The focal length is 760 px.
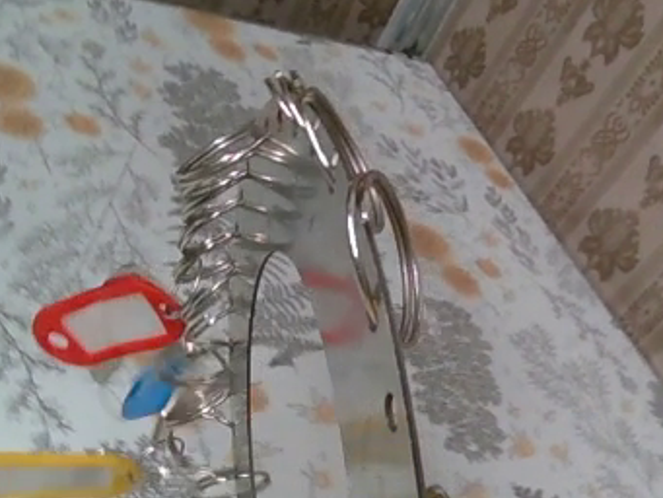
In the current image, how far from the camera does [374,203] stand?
4.18 inches

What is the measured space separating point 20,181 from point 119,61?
16.4cm

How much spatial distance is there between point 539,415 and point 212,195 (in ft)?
1.32

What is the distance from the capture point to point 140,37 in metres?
0.61

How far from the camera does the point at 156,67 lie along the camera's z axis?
0.59 meters

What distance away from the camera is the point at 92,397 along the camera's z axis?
1.210 feet

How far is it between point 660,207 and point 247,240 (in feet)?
1.85

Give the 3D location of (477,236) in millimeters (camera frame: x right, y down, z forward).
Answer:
(120, -10, 613)

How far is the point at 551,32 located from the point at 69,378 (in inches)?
22.05

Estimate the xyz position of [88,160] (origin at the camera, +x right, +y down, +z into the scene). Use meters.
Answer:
(-0.148, -0.054, 0.488)

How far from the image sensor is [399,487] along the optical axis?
0.284ft

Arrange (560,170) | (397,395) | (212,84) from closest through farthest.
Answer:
(397,395) < (212,84) < (560,170)

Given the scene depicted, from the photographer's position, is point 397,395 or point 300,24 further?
point 300,24

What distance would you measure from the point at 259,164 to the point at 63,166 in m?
0.38

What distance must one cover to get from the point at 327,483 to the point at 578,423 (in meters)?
0.20

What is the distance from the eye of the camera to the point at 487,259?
59.4cm

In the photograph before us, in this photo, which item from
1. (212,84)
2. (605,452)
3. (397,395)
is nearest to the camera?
(397,395)

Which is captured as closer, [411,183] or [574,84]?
[411,183]

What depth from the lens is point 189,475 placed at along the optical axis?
35.4cm

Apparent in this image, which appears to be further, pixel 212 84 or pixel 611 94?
pixel 611 94

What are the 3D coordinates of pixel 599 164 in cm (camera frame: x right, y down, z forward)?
(24.4, -7.7, 67.1)

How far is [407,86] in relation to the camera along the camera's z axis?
759 mm

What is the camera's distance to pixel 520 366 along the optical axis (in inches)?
20.25
